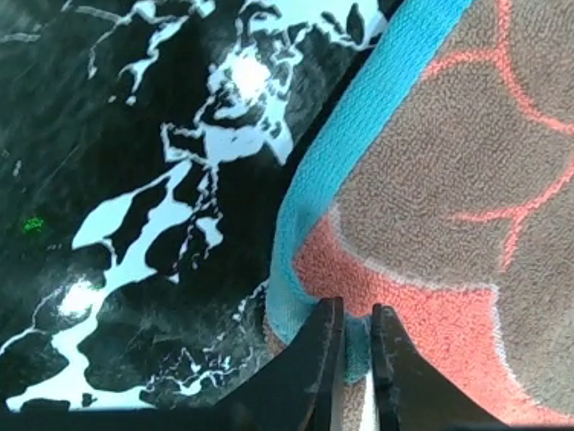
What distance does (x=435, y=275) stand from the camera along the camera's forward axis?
163mm

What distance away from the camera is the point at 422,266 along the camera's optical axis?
6.33 inches

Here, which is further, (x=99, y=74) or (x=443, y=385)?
(x=99, y=74)

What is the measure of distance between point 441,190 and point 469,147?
0.01 meters

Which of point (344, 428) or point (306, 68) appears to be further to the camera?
point (344, 428)

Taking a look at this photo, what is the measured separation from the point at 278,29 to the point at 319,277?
0.06 metres

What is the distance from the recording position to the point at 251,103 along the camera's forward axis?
5.20 inches

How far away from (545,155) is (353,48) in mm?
66

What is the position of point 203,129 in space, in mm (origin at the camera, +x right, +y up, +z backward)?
(-17, 18, -131)

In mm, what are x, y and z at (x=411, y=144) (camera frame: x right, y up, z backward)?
(31, 18, -146)

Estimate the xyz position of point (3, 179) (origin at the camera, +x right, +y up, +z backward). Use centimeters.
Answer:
(-5.5, 0.7, -12.6)

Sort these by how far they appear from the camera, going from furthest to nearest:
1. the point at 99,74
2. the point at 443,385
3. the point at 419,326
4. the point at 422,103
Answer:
1. the point at 419,326
2. the point at 422,103
3. the point at 99,74
4. the point at 443,385

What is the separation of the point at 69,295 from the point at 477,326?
0.372ft

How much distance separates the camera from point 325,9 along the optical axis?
0.13 meters

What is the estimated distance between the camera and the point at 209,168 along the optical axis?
135 mm

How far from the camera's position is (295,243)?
0.15 metres

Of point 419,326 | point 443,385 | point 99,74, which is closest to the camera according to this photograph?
point 443,385

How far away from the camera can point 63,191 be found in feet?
0.42

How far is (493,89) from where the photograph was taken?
0.481 feet

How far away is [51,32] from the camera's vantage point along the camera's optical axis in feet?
0.39

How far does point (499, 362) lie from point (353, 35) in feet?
0.38

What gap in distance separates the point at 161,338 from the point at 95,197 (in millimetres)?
39
